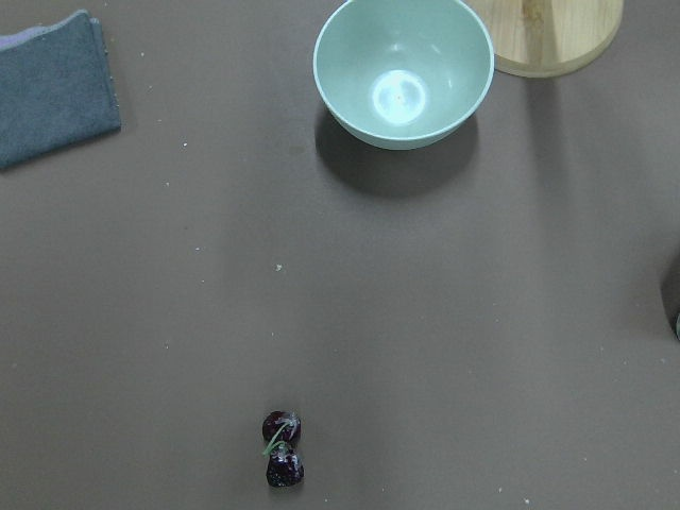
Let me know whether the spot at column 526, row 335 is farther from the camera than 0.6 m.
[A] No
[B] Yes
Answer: A
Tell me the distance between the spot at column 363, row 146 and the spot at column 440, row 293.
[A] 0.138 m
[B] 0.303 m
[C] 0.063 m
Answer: A
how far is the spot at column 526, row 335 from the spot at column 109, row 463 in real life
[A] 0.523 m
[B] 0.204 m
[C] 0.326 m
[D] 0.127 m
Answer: C
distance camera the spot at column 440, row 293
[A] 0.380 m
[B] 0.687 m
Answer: A
